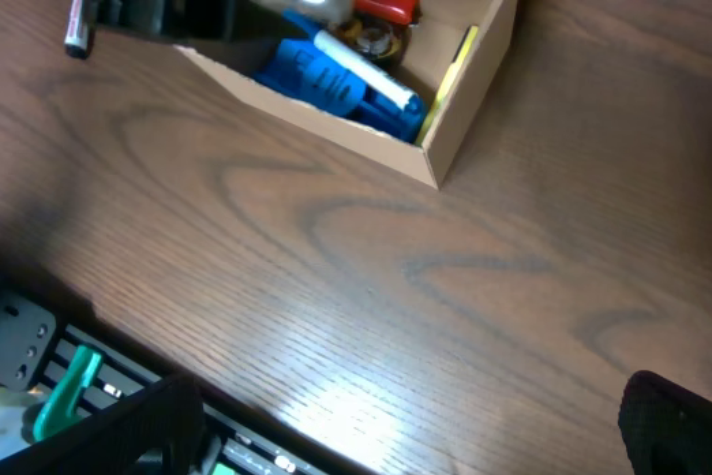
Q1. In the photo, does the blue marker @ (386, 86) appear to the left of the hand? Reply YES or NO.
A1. YES.

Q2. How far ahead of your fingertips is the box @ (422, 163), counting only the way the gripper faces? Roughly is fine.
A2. Roughly 21 cm.

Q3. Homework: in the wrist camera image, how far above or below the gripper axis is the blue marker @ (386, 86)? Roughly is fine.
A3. 4 cm up.

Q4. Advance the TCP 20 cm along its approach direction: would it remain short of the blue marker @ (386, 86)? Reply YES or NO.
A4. YES.

